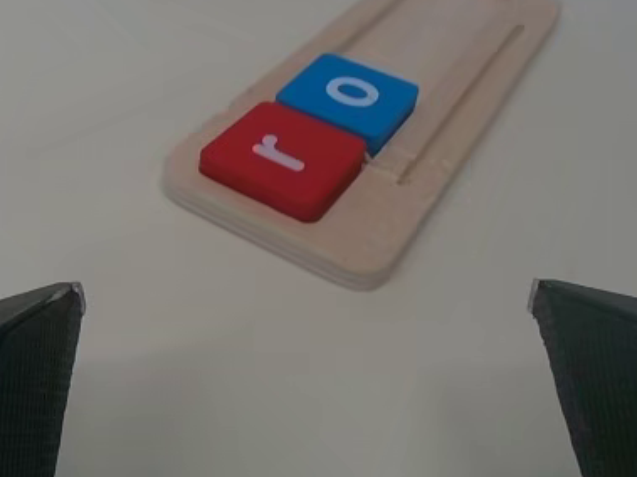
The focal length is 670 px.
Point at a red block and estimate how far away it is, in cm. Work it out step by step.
Pixel: (279, 155)
Edges: (225, 129), (346, 187)
Apparent size = √((346 - 225)² + (187 - 129)²) = 134 px
Physical size ≈ 3.4 cm
Depth = focal length × physical size / apparent size = 670 × 3.4 / 134 = 17.0 cm
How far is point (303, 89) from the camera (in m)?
0.18
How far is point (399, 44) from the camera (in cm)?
22.2
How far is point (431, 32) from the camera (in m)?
0.23
